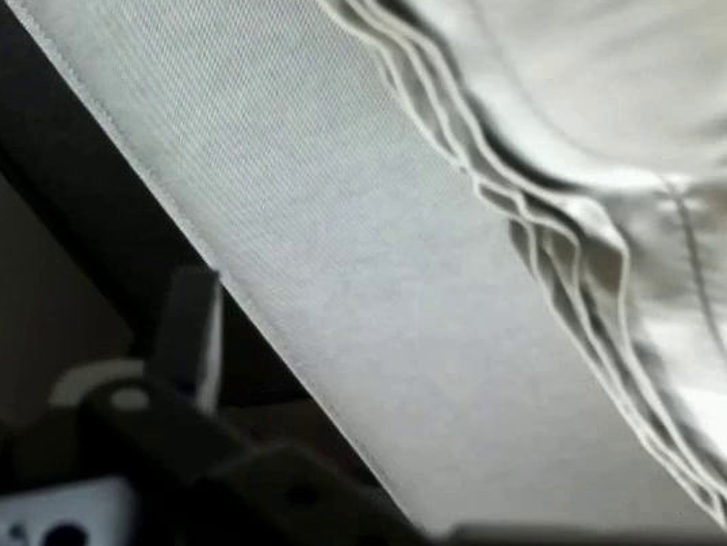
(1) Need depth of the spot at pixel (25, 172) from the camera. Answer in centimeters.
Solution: 116.6
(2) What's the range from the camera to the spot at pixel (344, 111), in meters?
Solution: 0.348
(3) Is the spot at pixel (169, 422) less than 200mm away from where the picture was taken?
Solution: Yes
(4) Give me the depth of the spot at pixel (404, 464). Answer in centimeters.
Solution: 48.5
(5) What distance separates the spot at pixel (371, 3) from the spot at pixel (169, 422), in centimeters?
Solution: 20.7
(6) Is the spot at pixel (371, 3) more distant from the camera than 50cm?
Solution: No
